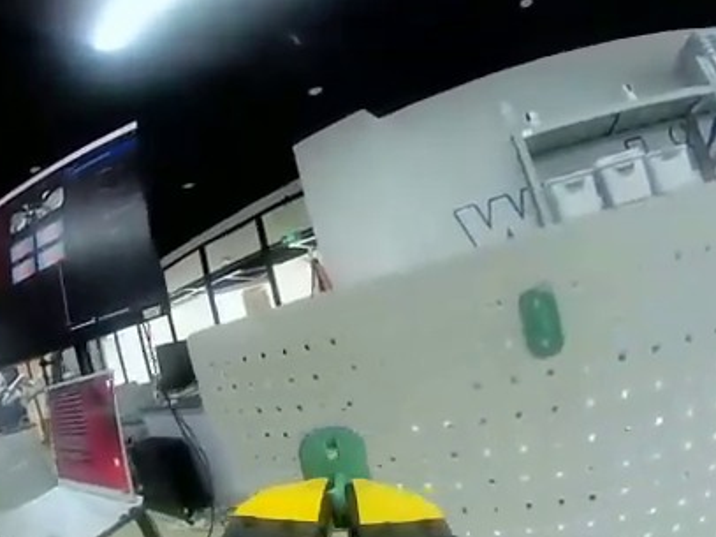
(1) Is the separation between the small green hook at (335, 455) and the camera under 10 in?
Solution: yes
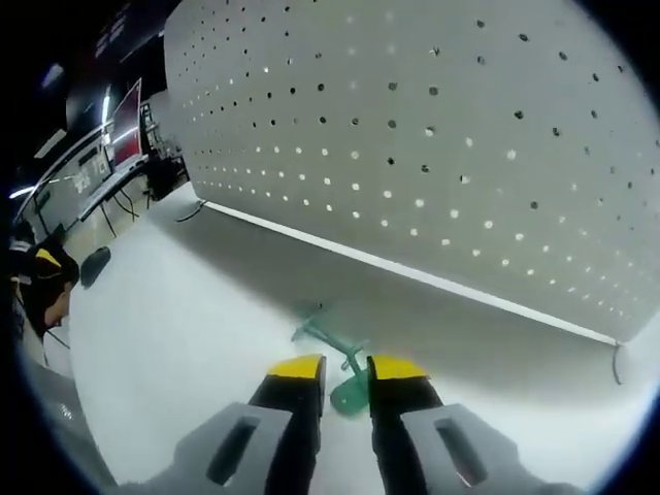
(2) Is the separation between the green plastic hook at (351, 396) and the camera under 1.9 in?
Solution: no
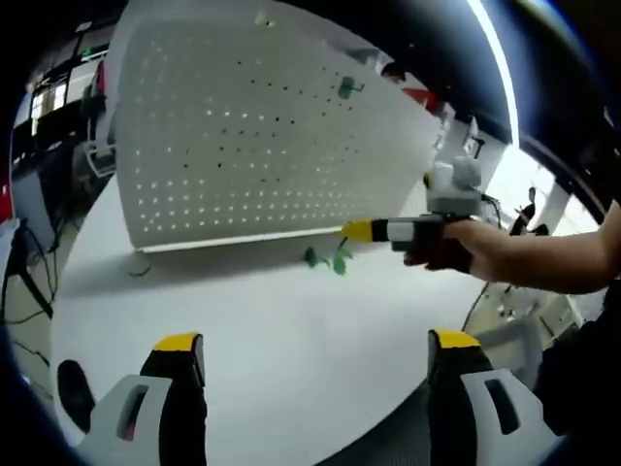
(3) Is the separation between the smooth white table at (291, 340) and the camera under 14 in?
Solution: yes
